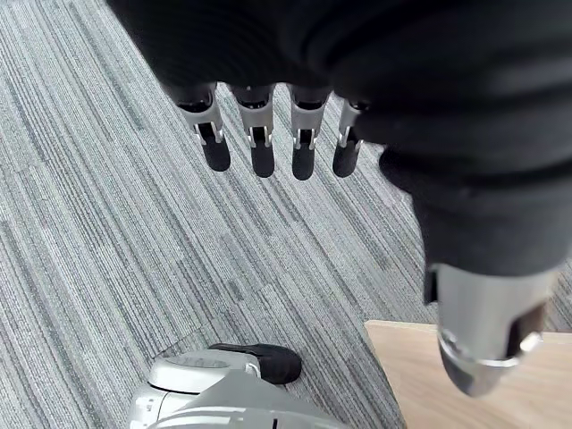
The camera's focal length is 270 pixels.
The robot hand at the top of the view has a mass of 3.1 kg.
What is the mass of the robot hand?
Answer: 3.1 kg
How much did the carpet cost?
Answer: Can't tell from the photo.
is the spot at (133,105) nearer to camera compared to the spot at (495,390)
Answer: No
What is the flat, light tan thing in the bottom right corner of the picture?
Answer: It is a flat surface that looks like pale wood, perhaps a board or tabletop.
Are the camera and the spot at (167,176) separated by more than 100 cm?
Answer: No
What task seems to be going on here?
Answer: No clear task is visible; a robot hand is just held open above the floor, not gripping anything.
